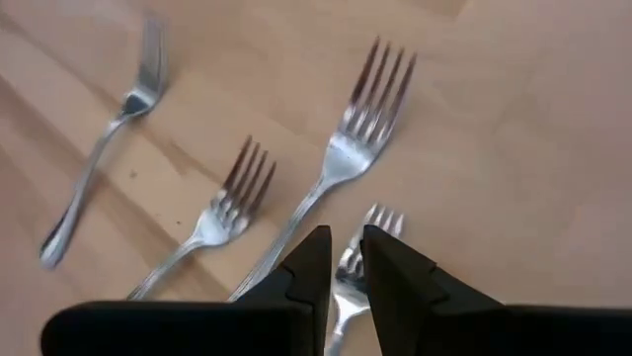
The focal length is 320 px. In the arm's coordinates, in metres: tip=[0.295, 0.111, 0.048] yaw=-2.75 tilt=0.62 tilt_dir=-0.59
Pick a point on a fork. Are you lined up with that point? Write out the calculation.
Fork: at (348, 265)
Where the gripper would land if lowered straight down: (379, 231)
Offset right in the image ≈ -0.016 m
Offset up in the image ≈ -0.017 m
Image right, in the arm's axes = (cos(yaw), sin(yaw)) = (cos(-2.75), sin(-2.75)) = (-0.924, -0.382)
Image up, in the arm's axes = (-sin(yaw), cos(yaw)) = (0.382, -0.924)
Move = offset right · image right + offset up · image up = -0.016 · (-0.924, -0.382) + (-0.017) · (0.382, -0.924) = (0.008, 0.022) m
New position = tip + move = (0.295, 0.111) + (0.008, 0.022) = (0.303, 0.133) m
Length of the move = √(0.008² + 0.022²) = 0.023 m
Lined up (within 0.02 m)? 0.023 ≥ 0.02, so no
